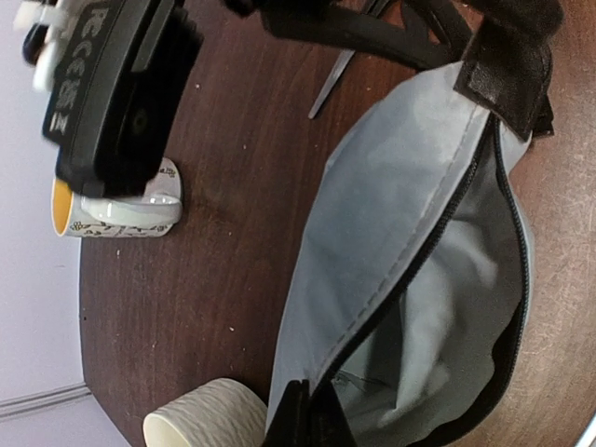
Please tell me the depth of point (x=254, y=360) as seen from the camera. (in cm) Number only.
25.4
Tell me the distance between point (x=52, y=153) and point (x=254, y=360). (in cm) Number only.
49.5
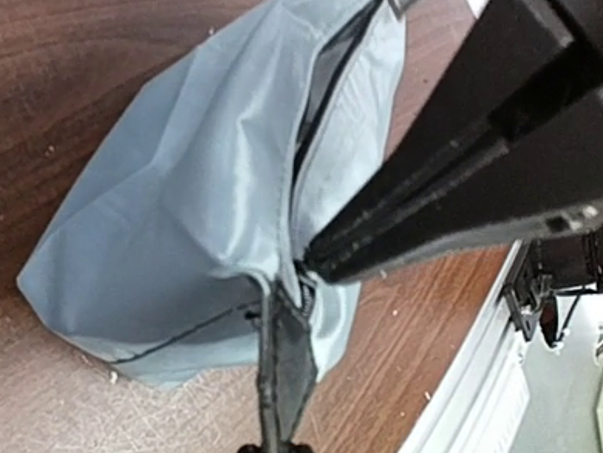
Please tell me the depth of point (x=184, y=194) as seen from the camera. (in cm) Number only.
11.1
Tell me the distance between point (x=184, y=194) and point (x=429, y=435). (in cm) Number only.
29.4
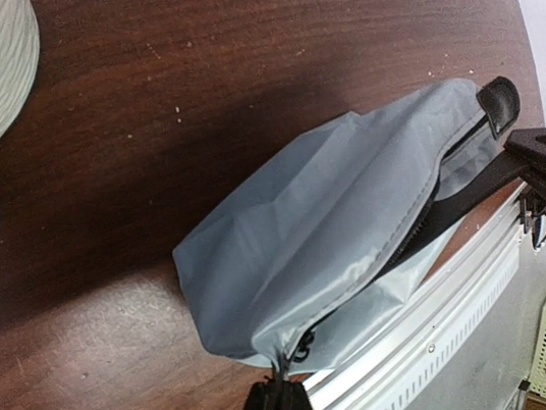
Please tell me the depth of point (x=487, y=109) as seen from the camera. (in cm) Number only.
16.8
Tell me the distance between point (x=487, y=109) and point (x=112, y=157). (in cm) Number only.
20.5
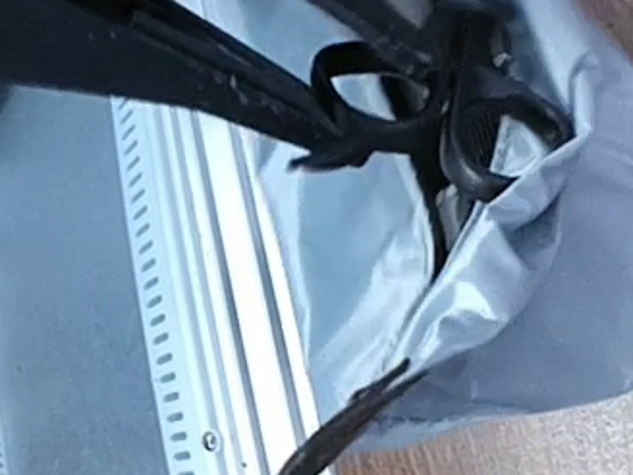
Please tell me the depth of point (x=383, y=80) as seen from the camera. (in cm) Number only.
13.7
Tell me the distance between point (x=612, y=306) and point (x=176, y=99). (in cm) Number only.
9.6
